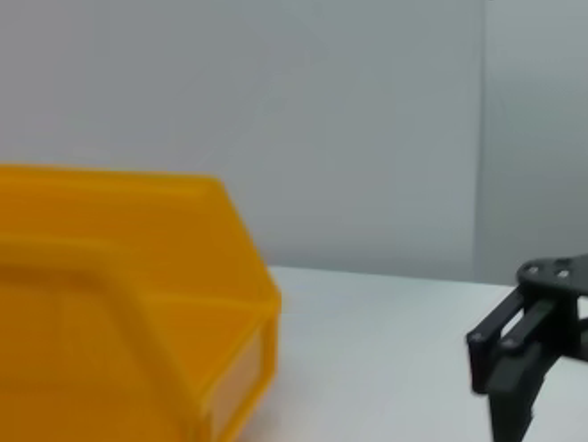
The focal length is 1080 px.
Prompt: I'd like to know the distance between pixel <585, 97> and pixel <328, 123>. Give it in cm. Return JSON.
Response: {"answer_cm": 201.5}

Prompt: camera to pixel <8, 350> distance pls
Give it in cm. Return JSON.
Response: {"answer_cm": 41.9}

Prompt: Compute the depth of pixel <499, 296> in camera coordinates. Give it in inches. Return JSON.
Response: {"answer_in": 29.4}

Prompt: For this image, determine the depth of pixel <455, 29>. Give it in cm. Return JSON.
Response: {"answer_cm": 77.7}

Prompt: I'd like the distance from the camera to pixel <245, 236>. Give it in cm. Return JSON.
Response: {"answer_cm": 52.5}

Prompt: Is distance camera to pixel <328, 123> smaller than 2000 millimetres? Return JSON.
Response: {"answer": true}

